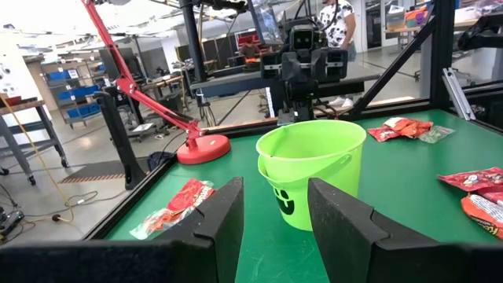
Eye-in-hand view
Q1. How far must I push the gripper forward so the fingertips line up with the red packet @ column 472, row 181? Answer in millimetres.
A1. 208 millimetres

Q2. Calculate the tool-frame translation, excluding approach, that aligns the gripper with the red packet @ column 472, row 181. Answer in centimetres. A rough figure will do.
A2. Right: 29 centimetres, down: 11 centimetres

